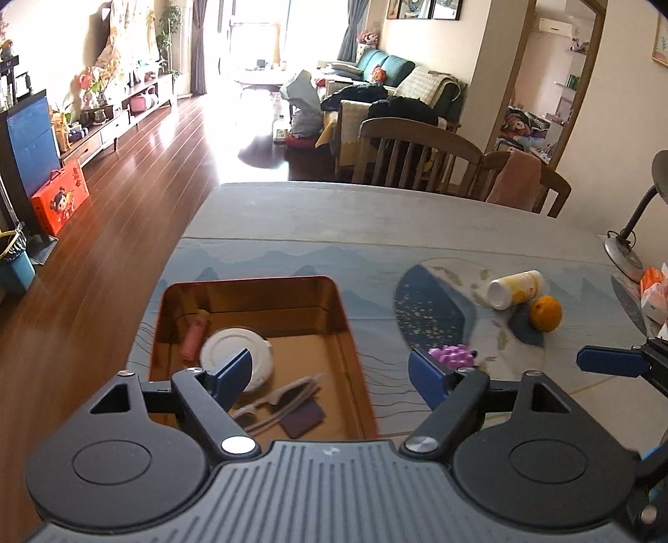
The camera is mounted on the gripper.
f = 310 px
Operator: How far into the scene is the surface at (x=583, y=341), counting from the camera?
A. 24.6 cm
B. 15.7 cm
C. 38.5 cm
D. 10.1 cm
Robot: C
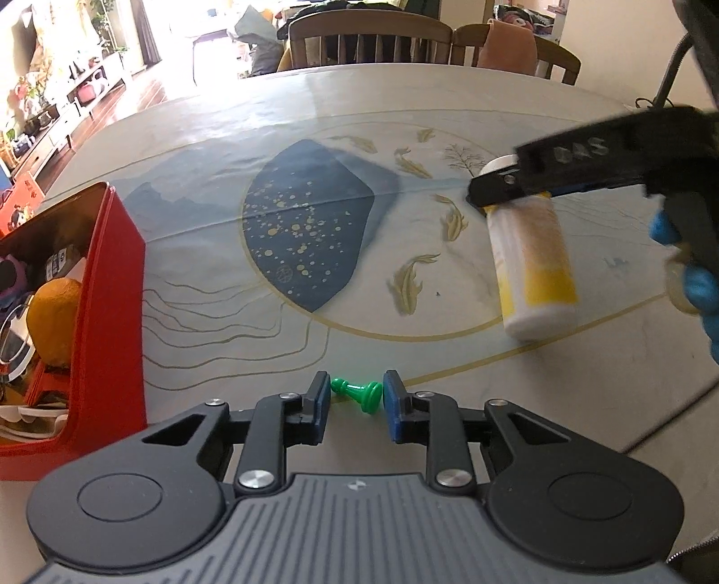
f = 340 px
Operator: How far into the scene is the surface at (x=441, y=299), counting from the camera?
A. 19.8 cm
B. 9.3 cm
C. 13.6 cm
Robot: A
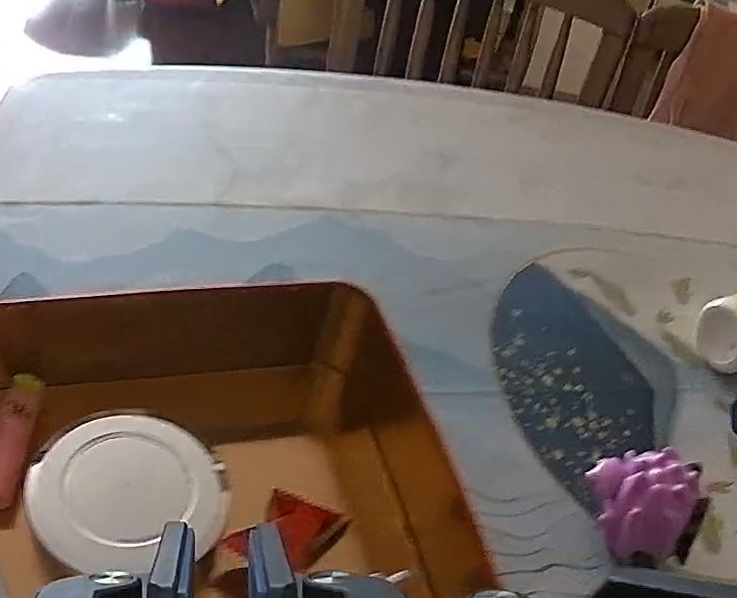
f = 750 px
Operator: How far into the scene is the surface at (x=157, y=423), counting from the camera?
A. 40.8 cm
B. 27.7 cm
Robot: B
